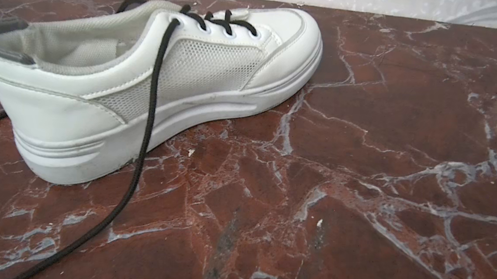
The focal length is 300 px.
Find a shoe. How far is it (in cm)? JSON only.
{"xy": [68, 73], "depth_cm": 15.3}
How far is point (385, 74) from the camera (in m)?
0.28
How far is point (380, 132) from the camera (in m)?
0.24
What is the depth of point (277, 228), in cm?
18.6
